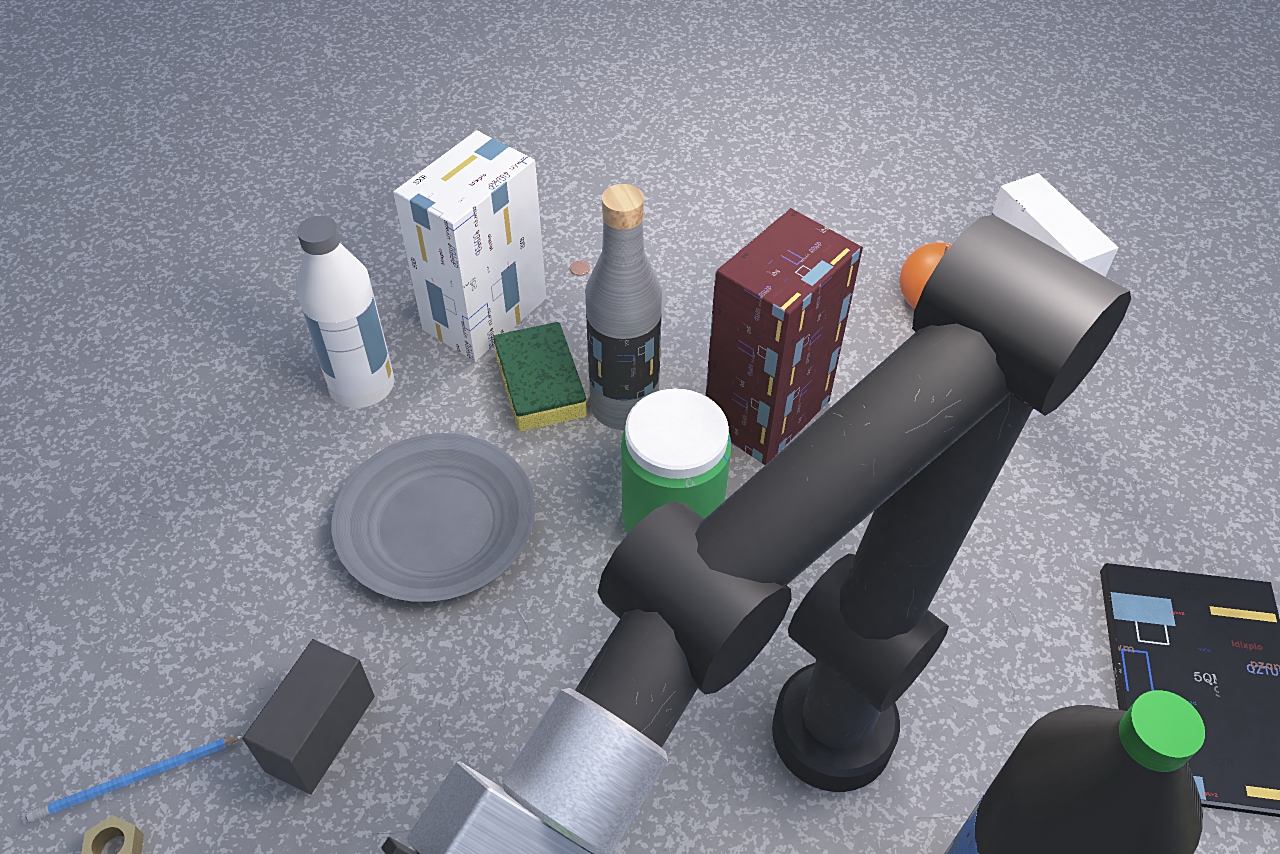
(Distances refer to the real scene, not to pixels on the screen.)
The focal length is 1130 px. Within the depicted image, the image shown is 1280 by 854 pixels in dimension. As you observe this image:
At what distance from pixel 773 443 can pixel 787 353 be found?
0.365 feet

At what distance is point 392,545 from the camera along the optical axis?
0.891 metres

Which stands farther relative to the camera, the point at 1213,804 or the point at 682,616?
the point at 1213,804

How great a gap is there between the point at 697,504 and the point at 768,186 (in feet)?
1.523

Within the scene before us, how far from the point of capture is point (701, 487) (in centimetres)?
81.7

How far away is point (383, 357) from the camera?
37.90 inches

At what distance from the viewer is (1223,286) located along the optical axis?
3.550 ft

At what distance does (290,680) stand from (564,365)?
1.170ft

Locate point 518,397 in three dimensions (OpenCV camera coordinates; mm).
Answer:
(-103, -25, 956)

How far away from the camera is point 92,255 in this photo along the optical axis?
1.100m

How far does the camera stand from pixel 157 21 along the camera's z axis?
135.0 cm

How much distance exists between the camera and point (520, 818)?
1.610ft

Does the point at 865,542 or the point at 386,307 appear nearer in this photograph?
the point at 865,542

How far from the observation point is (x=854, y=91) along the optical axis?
1272 millimetres

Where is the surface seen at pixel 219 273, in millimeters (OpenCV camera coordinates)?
(-404, -148, 1085)

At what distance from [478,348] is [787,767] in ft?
1.491

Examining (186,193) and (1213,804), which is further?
(186,193)
